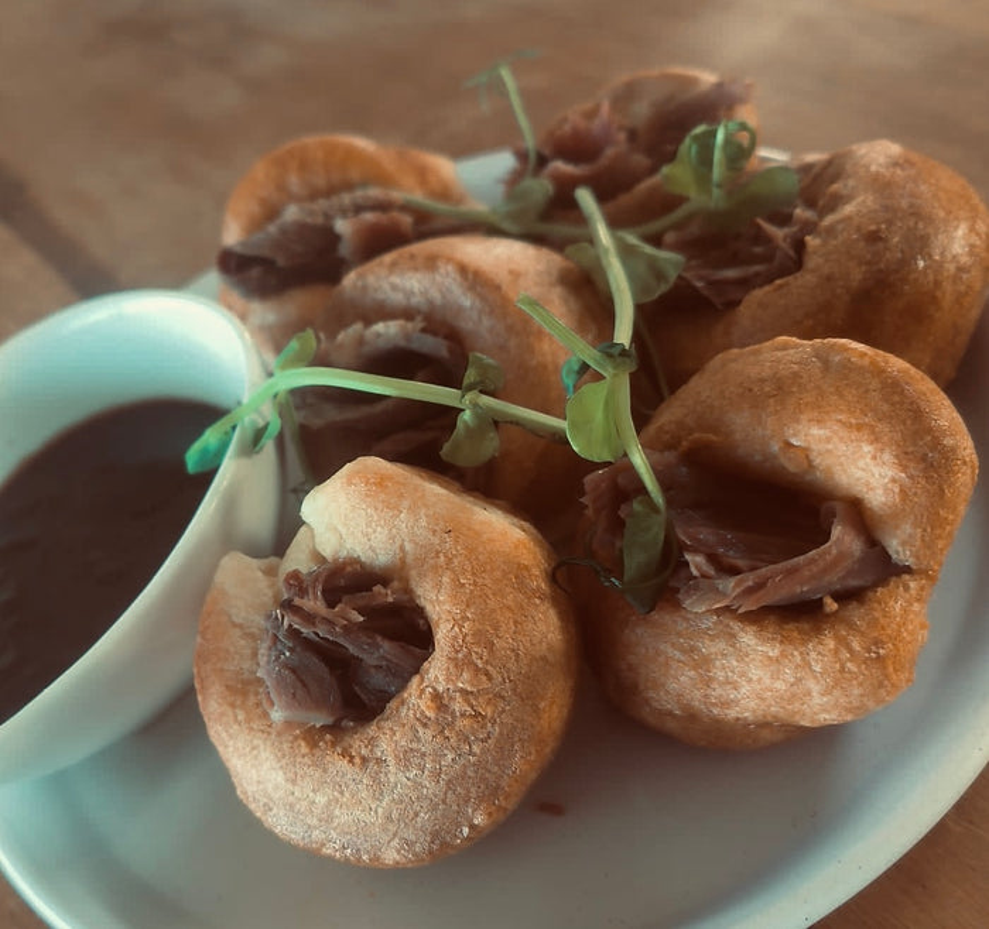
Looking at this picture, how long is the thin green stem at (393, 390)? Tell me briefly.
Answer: Somewhere around 53 mm.
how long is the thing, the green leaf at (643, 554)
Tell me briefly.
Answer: around 17 mm
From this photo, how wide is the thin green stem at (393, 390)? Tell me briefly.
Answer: Roughly 3 mm.
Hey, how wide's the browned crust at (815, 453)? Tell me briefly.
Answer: Looks like 61 mm.
